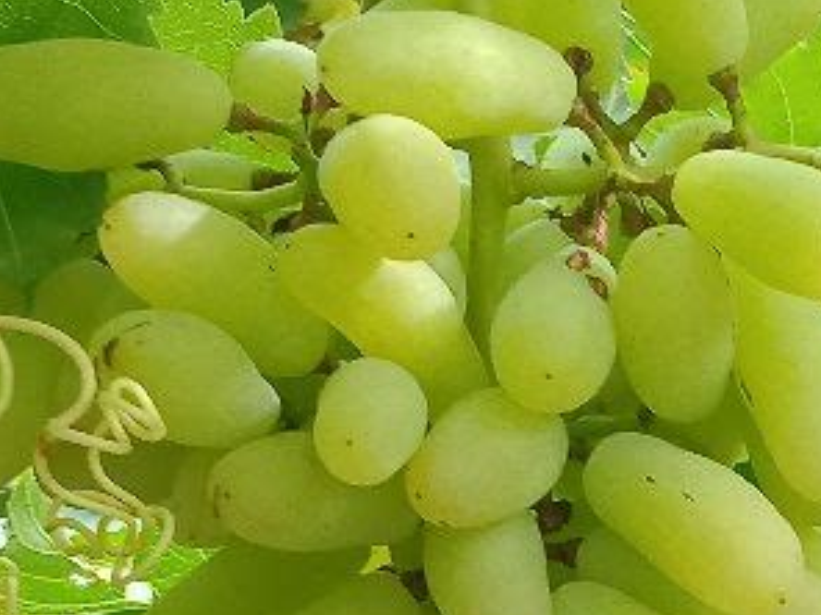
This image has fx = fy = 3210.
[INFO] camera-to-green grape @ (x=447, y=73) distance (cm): 36.2
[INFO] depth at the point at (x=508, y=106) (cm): 36.8
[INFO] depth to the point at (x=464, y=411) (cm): 37.1
